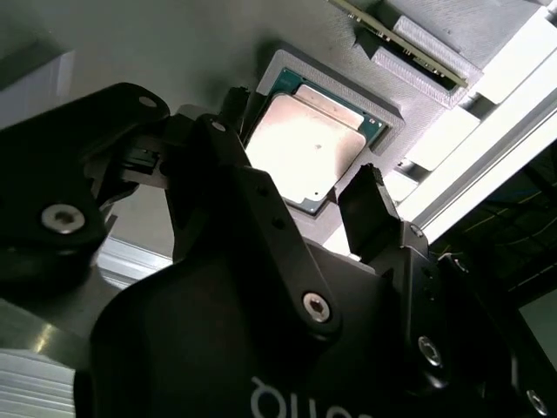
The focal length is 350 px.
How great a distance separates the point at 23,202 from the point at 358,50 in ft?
0.38

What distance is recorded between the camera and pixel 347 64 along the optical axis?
0.13 meters

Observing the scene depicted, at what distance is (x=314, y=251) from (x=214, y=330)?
0.04 metres

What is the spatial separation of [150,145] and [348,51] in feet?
0.26

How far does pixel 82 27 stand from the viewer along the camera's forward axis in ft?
0.41

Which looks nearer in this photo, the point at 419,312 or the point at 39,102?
the point at 419,312

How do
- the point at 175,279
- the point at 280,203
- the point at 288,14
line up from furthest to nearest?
the point at 288,14 → the point at 280,203 → the point at 175,279

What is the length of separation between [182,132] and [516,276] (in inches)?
65.89

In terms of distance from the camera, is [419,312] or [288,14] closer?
[419,312]

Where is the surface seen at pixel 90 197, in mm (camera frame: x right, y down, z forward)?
(-38, -2, 69)

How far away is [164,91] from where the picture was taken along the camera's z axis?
140 mm

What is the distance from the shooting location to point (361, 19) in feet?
0.35

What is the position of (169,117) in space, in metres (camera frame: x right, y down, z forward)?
(-0.035, -0.029, 0.112)

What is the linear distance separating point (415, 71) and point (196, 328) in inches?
3.94

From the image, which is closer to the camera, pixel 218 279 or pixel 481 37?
pixel 218 279

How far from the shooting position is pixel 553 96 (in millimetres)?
146

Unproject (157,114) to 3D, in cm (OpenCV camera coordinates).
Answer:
(-3.6, -2.8, 10.4)

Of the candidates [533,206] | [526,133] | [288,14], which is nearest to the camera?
[288,14]

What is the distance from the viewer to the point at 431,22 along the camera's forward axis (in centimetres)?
12.1

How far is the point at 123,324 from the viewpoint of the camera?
60mm

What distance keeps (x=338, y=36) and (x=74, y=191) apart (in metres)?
0.10

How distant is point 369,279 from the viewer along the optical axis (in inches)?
3.75

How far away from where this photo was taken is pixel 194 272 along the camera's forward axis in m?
0.07
